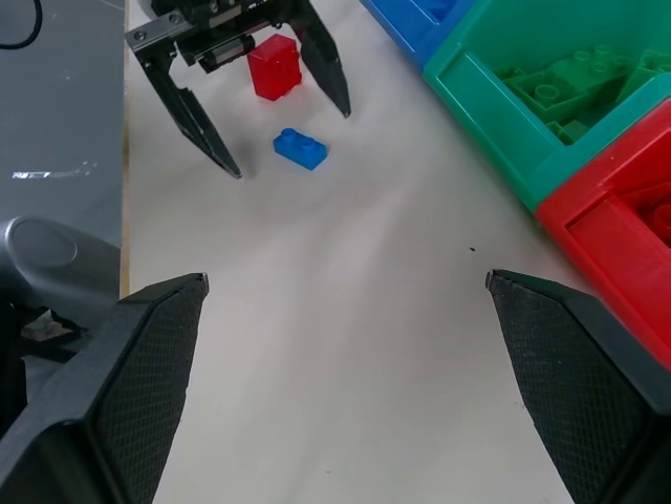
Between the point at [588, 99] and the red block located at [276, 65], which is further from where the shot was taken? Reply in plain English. For the red block located at [276, 65] versus the point at [588, 99], the deeper object is the red block located at [276, 65].
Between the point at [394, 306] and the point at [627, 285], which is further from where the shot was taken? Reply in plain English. For the point at [627, 285] versus the point at [394, 306], the deeper object is the point at [394, 306].
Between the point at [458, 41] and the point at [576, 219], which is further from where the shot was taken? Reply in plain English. For the point at [576, 219] versus the point at [458, 41], the deeper object is the point at [458, 41].
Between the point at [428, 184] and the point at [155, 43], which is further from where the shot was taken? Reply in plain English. For the point at [155, 43] versus the point at [428, 184], the deeper object is the point at [428, 184].
